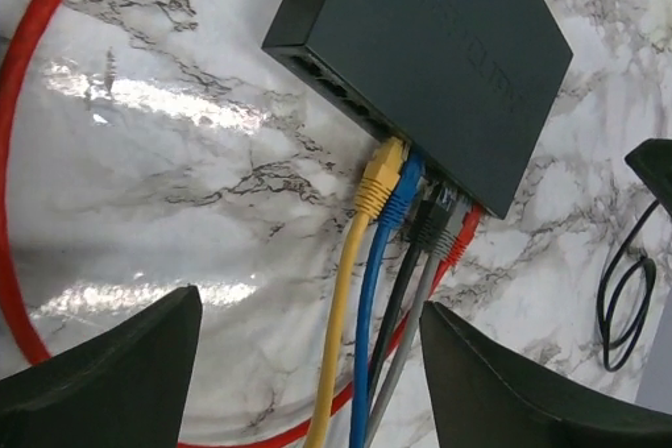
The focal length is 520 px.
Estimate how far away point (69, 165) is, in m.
0.150
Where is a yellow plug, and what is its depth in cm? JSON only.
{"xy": [382, 170], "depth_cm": 21.5}
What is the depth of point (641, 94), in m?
0.423
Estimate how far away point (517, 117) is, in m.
0.257
